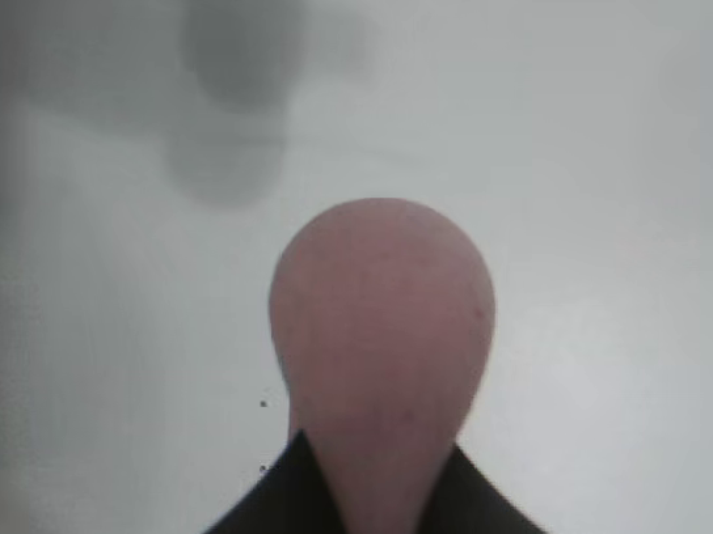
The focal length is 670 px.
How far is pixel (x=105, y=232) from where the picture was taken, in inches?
roughly 11.7 inches
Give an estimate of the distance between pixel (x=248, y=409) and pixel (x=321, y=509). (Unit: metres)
roughly 0.240 metres
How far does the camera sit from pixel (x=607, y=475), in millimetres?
roughly 312 millimetres
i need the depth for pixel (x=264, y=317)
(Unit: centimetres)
roughly 30.2 centimetres
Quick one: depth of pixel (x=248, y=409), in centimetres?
roughly 31.0 centimetres
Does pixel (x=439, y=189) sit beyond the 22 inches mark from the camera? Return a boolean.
false
